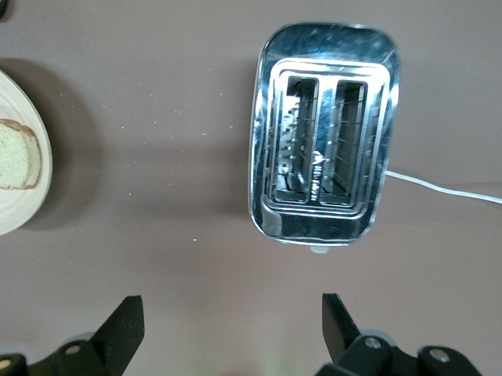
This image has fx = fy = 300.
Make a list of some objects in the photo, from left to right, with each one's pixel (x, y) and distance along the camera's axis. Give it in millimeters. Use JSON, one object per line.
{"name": "white plate", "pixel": [16, 207], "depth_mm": 533}
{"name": "bread slice", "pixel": [20, 161], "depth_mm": 505}

